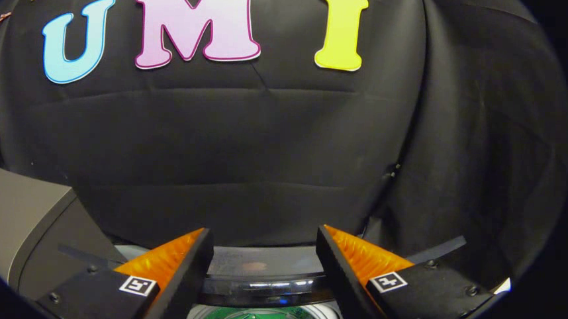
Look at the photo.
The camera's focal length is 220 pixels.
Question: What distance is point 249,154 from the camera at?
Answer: 681 mm

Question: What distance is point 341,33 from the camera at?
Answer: 520 mm

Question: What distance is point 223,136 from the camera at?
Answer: 629 mm

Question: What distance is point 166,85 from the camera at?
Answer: 504 mm

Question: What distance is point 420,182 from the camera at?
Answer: 758 mm

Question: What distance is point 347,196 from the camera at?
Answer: 900 mm

